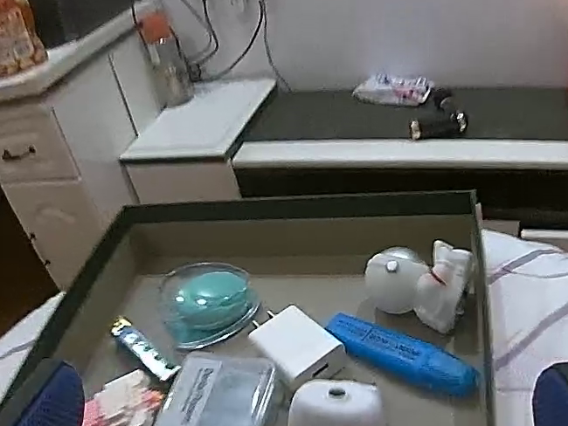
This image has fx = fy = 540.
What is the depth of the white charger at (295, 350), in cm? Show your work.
Real span: about 3.8 cm
Edges: (275, 366), (323, 329)
Span in the image = sqrt((323 - 275)^2 + (366 - 329)^2) = 61 px
Depth = focal length * real span / span in the image = 540 * 3.8 / 61 = 33.6 cm
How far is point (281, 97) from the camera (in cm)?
145.1
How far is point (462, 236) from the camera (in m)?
0.374
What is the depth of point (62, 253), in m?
1.344
